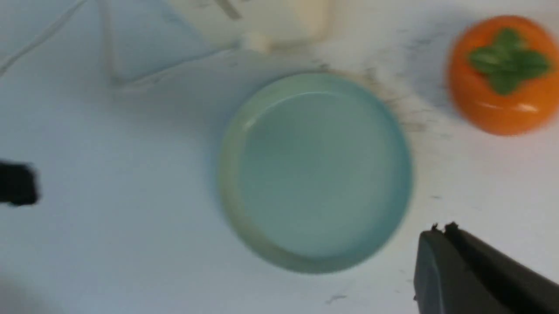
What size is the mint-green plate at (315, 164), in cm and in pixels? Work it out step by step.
Physical size: about 19.3 cm
Opposite edges: (315, 73), (315, 272)
Size in the image = 272 - 73 = 199 px
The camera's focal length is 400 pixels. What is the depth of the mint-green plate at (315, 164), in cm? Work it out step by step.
Depth = focal length * physical size / size in the image = 400 * 19.3 / 199 = 38.8 cm
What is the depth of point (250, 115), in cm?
41.6
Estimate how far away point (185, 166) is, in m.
0.434
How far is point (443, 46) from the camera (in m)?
0.372
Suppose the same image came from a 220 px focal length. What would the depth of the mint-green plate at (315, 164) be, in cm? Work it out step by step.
Depth = focal length * physical size / size in the image = 220 * 19.3 / 199 = 21.3 cm
